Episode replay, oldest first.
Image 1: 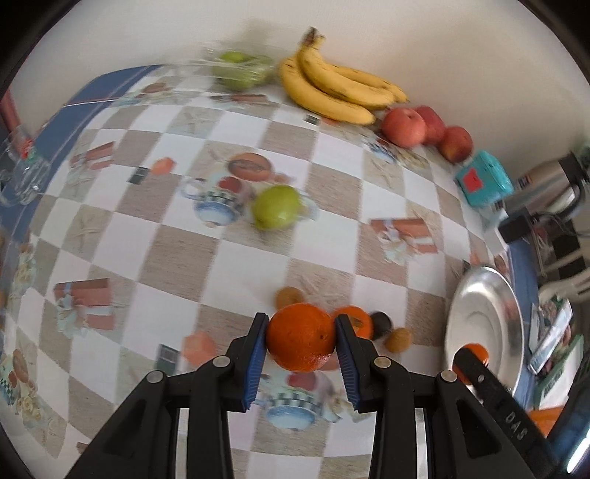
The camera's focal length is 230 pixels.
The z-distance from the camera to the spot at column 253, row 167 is 0.23 meters.
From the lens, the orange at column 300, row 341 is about 0.10 meters away.
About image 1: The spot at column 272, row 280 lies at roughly 0.20 meters from the camera.
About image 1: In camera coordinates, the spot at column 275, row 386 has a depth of 0.17 meters.
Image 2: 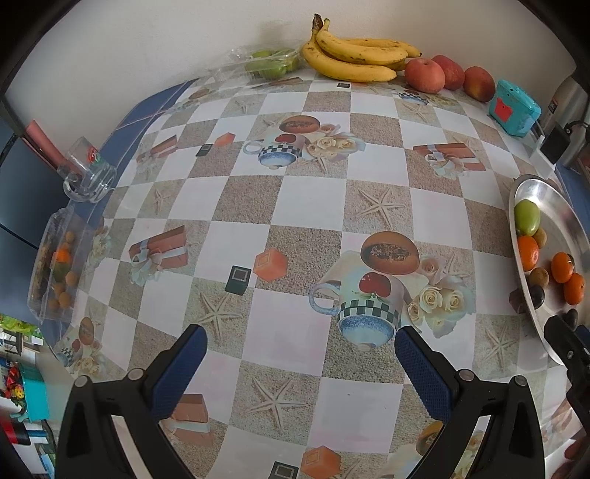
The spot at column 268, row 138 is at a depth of 0.26 meters.
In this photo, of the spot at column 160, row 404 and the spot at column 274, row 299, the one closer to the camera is the spot at column 160, row 404.
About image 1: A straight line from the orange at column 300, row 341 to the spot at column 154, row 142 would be 0.29 meters long.
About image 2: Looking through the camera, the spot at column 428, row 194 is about 0.20 meters away.
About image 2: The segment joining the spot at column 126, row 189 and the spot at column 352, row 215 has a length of 0.35 meters.
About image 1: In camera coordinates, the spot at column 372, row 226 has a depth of 0.24 meters.
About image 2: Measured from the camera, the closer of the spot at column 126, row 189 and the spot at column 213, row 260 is the spot at column 213, row 260.
